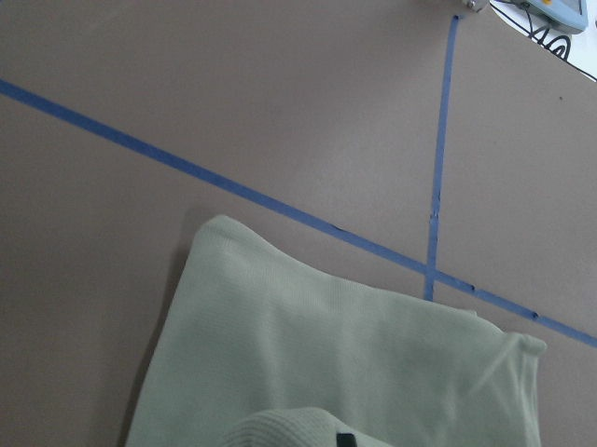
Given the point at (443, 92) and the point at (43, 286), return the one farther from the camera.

When the point at (443, 92) and the point at (43, 286) are compared by camera distance, the farther is the point at (443, 92).

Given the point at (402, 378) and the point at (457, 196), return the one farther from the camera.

When the point at (402, 378) and the point at (457, 196) are compared by camera distance, the farther is the point at (457, 196).

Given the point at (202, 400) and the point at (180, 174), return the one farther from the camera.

When the point at (202, 400) and the point at (180, 174) are compared by camera distance, the farther is the point at (180, 174).

